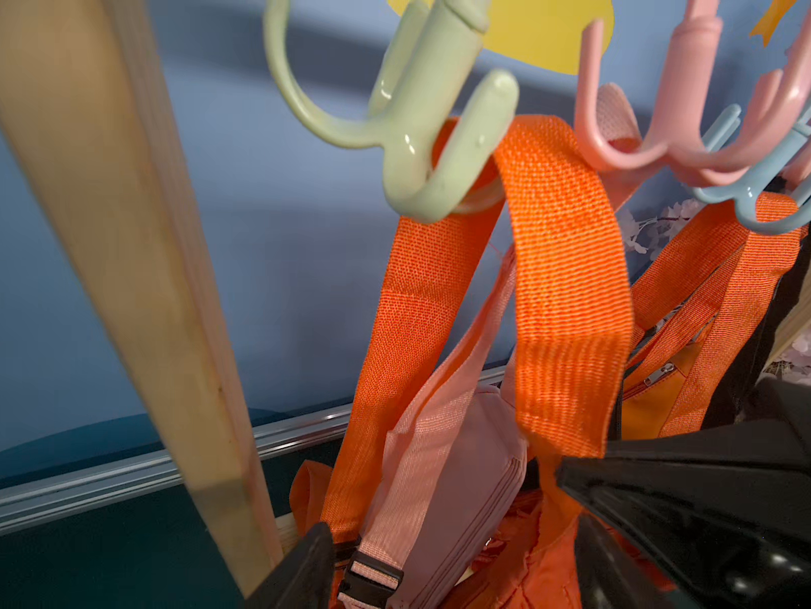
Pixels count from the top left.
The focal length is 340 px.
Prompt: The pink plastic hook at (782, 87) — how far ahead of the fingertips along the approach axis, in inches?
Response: 1.4 in

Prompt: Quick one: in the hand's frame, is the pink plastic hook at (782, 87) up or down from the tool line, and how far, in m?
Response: 0.099 m up

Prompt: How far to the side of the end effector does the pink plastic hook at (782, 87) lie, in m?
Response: 0.079 m to the right

